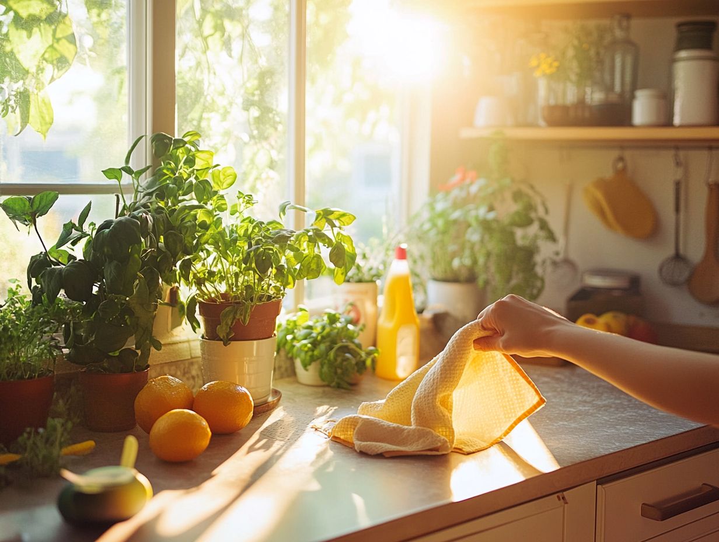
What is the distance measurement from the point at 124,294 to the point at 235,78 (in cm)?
66

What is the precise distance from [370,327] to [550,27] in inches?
40.2

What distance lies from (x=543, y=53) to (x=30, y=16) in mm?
1321

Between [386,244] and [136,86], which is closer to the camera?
[136,86]

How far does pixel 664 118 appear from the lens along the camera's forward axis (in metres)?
2.00

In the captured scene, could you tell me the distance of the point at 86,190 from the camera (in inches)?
56.9

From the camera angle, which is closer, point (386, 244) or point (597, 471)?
point (597, 471)

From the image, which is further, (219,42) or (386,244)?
(386,244)

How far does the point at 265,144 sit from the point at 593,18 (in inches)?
39.8

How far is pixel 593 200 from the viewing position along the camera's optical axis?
7.20 ft

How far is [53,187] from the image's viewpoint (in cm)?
140

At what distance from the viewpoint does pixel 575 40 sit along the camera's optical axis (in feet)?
6.93

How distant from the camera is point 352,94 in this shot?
81.3 inches

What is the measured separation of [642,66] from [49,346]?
171 centimetres

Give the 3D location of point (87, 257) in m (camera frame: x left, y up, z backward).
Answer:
(0.43, 0.02, -1.24)

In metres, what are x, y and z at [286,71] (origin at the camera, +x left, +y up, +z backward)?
(0.17, 0.46, -1.81)

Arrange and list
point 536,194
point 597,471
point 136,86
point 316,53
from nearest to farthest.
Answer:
point 597,471 < point 136,86 < point 316,53 < point 536,194

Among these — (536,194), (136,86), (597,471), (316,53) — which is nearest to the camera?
(597,471)

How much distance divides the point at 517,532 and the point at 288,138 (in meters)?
1.06

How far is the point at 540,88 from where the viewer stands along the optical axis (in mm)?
2125

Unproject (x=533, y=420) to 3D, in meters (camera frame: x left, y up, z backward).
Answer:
(-0.32, -0.28, -1.44)

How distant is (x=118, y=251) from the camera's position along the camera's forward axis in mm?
1190

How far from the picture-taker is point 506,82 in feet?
7.13
